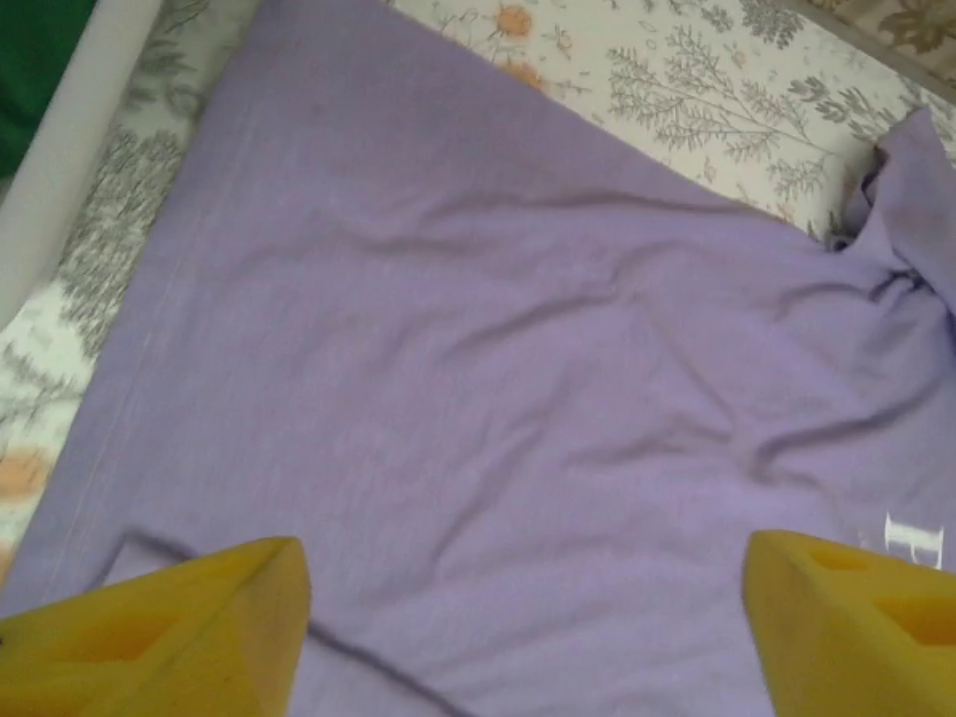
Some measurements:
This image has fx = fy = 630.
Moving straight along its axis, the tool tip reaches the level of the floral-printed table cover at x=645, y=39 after 33 centimeters.
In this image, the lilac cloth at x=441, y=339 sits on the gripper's left.
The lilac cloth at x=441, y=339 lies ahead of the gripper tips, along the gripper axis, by 19 centimeters.
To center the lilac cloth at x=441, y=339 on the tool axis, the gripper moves 4 centimeters to the left and 6 centimeters down.
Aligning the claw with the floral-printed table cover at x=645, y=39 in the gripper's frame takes 7 centimeters to the right and 7 centimeters up.
